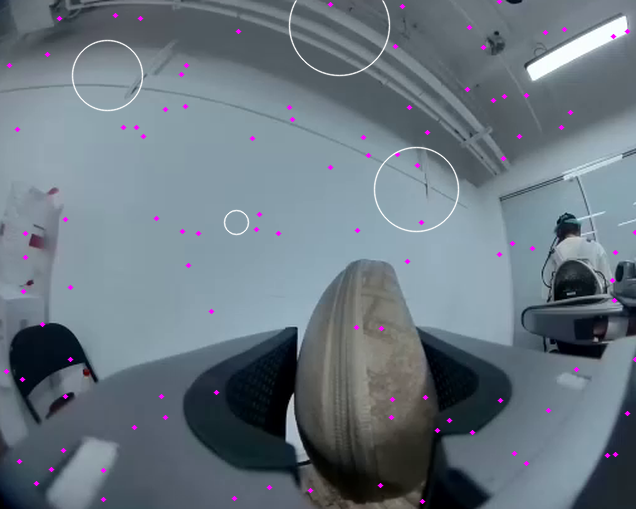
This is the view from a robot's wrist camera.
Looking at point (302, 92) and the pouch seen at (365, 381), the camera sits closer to the pouch seen at (365, 381).
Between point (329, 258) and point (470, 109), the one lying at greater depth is point (470, 109).
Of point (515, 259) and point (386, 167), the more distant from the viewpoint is point (515, 259).
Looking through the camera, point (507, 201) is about 1.70 m away.
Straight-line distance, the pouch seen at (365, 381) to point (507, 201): 3.01 m.
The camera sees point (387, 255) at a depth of 1.23 m.
